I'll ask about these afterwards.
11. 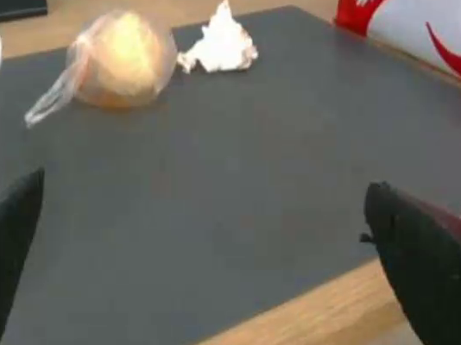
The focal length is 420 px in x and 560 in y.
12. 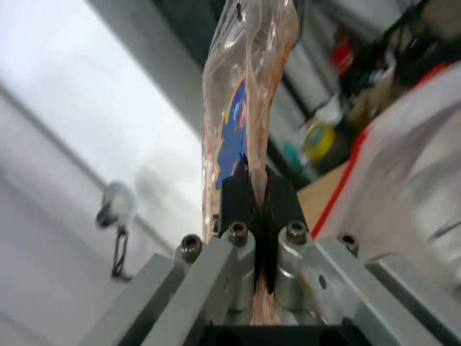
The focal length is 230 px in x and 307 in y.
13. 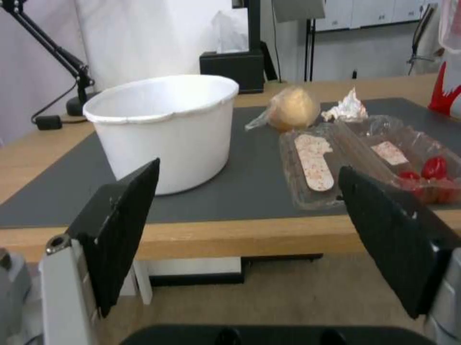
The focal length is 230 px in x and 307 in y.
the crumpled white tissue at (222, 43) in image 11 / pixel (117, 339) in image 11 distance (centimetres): 33
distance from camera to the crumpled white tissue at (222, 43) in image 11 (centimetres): 49
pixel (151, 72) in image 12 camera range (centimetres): 69
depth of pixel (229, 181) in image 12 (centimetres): 12
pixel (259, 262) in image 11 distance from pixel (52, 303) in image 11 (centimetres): 13
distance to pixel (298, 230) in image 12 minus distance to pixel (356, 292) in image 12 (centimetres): 3
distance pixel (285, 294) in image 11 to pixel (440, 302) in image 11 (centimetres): 15
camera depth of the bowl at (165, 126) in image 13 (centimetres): 28
